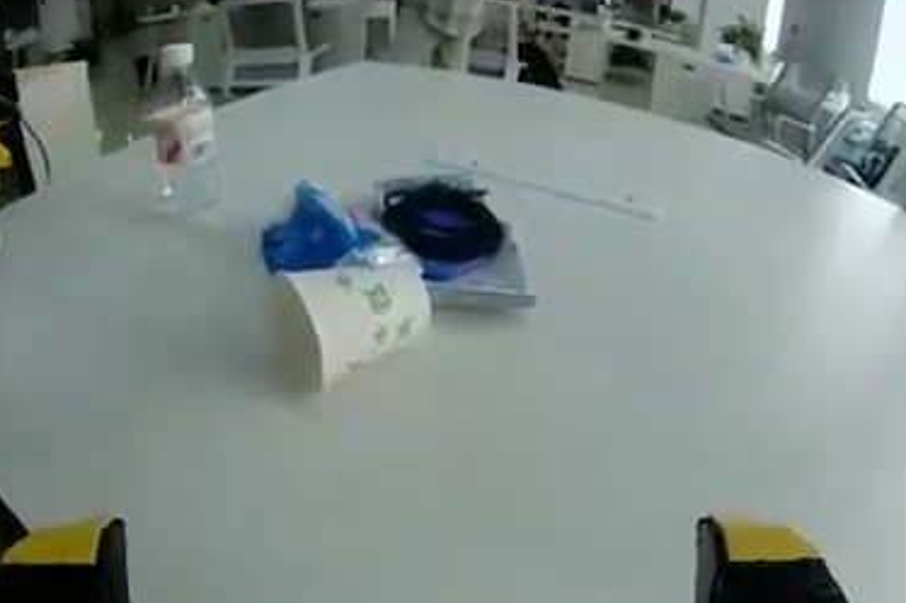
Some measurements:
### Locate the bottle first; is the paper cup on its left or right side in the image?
right

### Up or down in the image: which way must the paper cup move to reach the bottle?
up

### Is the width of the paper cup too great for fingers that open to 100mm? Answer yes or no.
No.

